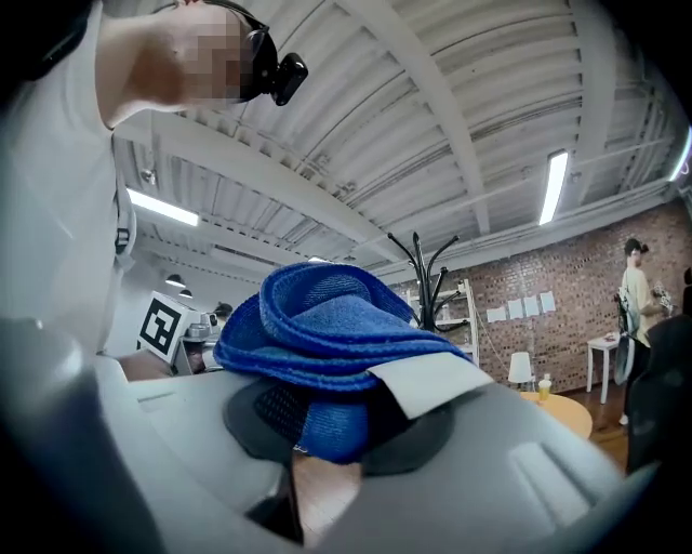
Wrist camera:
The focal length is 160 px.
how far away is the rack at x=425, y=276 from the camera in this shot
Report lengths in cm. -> 56 centimetres
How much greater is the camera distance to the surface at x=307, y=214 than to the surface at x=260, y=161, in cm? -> 49 centimetres
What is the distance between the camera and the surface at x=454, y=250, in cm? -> 231 centimetres
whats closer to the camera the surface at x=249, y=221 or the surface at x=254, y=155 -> the surface at x=254, y=155
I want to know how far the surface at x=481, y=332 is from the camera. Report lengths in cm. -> 201 centimetres
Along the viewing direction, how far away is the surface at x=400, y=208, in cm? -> 208 centimetres
